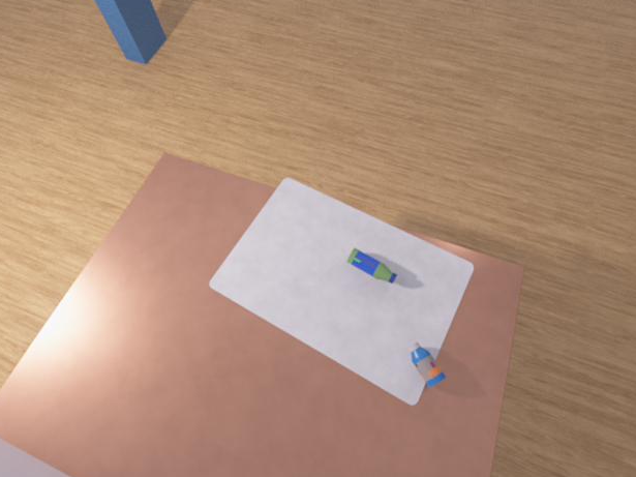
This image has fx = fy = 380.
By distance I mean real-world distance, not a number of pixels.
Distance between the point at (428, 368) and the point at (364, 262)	317mm
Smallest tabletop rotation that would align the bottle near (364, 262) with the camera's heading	56°
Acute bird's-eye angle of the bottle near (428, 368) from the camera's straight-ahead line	28°
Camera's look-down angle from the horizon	64°
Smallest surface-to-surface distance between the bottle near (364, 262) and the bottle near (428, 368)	167mm
